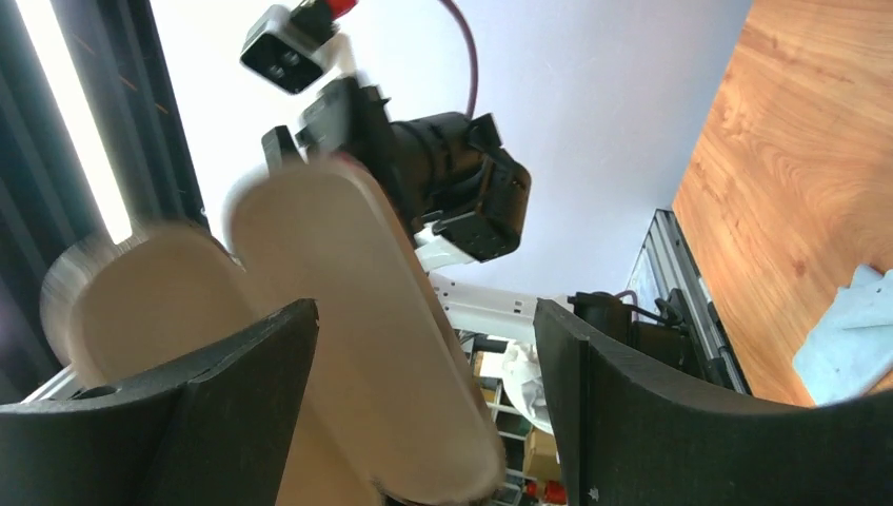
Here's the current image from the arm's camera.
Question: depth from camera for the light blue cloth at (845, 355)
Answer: Approx. 306 mm

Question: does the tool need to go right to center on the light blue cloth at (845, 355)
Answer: Yes

